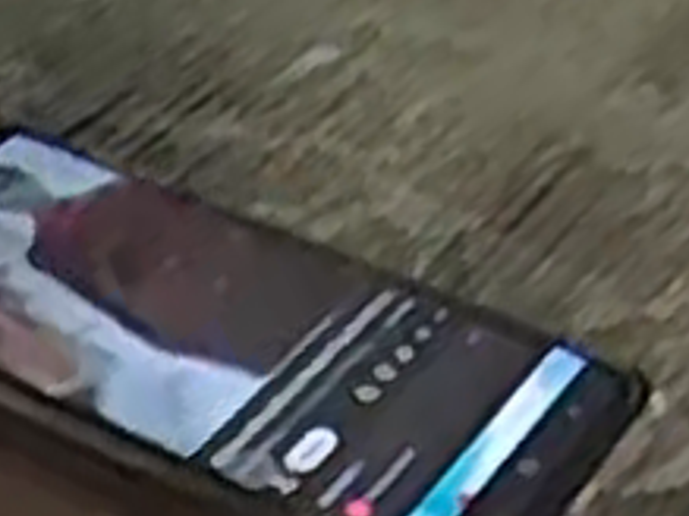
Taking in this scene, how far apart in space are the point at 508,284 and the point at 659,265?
3.3 cm

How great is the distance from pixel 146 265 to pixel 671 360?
0.353 feet

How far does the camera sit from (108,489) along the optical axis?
36.5 centimetres

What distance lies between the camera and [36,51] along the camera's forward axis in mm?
503

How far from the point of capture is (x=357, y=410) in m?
0.379

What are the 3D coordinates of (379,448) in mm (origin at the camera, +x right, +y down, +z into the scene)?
(6, 34, 371)

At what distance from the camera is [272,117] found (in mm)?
485

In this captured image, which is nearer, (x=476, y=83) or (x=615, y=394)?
(x=615, y=394)

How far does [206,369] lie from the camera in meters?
0.384

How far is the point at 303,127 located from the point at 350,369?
0.349 ft

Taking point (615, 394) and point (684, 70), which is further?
point (684, 70)

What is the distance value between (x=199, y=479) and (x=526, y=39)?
19.9 cm

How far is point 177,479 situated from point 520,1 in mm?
219

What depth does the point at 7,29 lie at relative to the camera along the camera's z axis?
51.2 centimetres

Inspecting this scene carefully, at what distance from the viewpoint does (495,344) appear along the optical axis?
1.307 feet

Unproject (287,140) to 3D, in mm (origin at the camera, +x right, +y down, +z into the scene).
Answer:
(-13, -28, 478)

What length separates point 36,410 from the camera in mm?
379

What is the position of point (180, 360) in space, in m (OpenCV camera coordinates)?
(-0.031, 0.019, 0.386)

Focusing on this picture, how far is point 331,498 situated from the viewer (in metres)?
0.359

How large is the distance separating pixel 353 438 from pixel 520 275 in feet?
0.266
